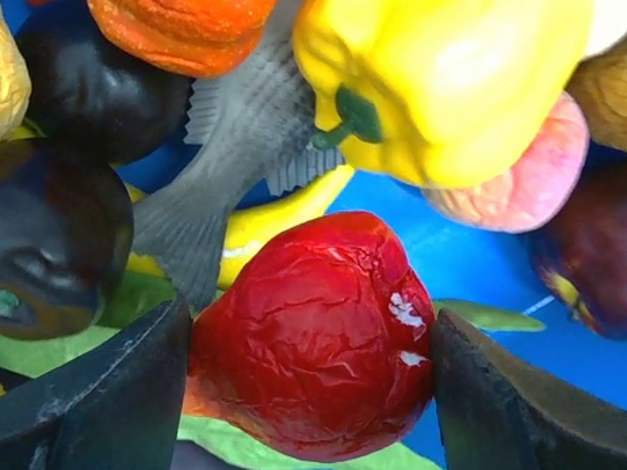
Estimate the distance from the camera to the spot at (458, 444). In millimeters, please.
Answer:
about 112 mm
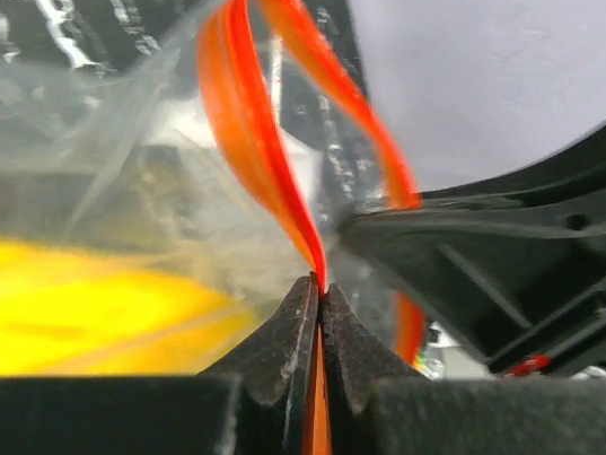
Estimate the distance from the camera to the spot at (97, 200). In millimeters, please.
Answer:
about 349 mm
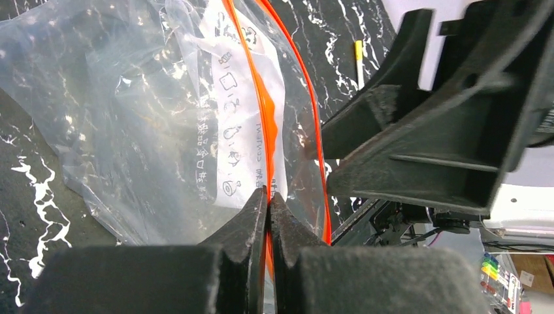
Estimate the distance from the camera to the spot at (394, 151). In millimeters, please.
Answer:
about 139 mm
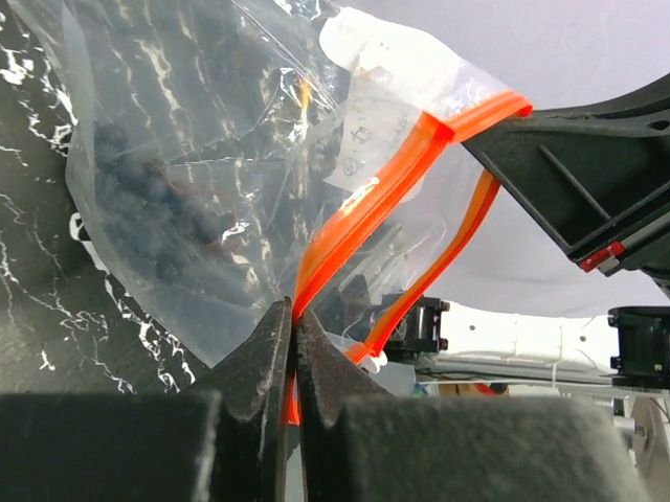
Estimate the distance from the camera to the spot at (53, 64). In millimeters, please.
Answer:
about 305 mm
